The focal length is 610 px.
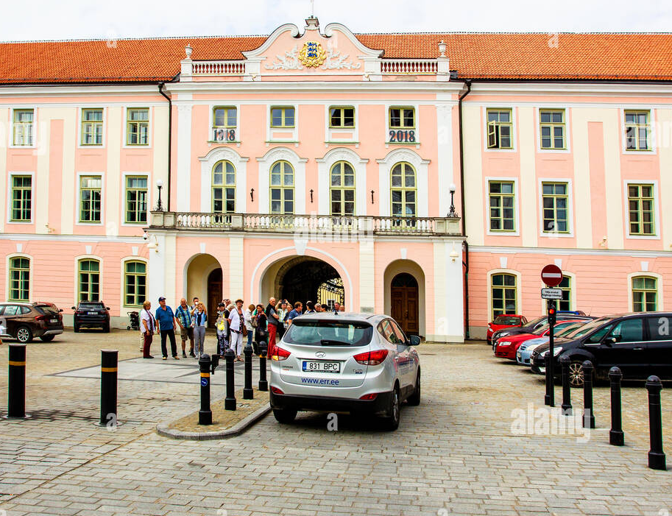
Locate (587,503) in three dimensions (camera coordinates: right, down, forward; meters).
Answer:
(2.36, 2.31, 5.70)

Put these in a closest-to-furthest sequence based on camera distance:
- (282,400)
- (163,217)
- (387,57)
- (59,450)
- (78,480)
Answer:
(78,480) → (59,450) → (282,400) → (163,217) → (387,57)

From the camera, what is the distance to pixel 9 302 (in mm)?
23161

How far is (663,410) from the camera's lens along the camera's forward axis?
35.7ft

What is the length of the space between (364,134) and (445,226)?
673 centimetres

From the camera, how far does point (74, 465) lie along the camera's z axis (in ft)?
21.4

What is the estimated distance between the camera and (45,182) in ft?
105

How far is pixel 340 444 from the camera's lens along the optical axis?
802 cm

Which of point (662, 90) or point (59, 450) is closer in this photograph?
point (59, 450)

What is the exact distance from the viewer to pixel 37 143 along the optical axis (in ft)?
106

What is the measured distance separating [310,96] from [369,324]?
77.3 feet

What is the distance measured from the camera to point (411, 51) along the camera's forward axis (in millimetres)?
35362

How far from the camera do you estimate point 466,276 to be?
97.0ft

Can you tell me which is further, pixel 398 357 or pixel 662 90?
pixel 662 90

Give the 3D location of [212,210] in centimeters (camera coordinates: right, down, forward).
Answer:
(-622, -240, 3063)

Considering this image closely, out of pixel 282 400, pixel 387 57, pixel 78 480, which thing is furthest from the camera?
pixel 387 57

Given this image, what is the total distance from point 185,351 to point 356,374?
466 inches

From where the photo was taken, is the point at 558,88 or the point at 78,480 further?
the point at 558,88

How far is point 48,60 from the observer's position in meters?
35.5

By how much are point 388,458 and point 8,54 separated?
3880cm

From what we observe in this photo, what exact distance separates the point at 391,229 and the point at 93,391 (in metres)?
18.0

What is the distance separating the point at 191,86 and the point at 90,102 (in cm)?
596

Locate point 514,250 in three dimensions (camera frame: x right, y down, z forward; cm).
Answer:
(879, -36, 2998)
